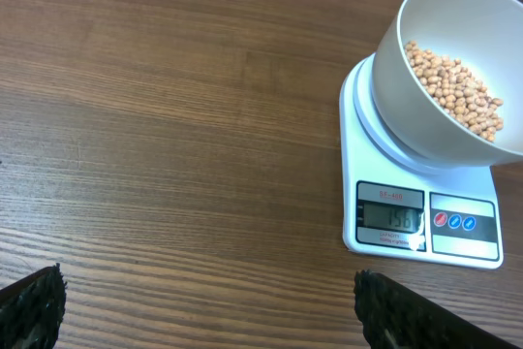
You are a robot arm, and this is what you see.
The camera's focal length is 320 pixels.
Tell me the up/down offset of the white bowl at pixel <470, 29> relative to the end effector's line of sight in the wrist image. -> I'd say 2.6 inches up.
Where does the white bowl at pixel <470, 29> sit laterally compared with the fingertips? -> Looks like 9.5 inches to the right.
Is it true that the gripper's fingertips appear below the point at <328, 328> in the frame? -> No.
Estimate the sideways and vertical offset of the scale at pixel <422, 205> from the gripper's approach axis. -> Go 7.3 inches to the right and 3.0 inches down.
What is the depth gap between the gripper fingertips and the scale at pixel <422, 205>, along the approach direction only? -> The scale at pixel <422, 205>: 6.8 inches.
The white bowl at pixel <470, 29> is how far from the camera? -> About 11.7 inches.
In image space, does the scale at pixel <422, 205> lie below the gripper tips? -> No.
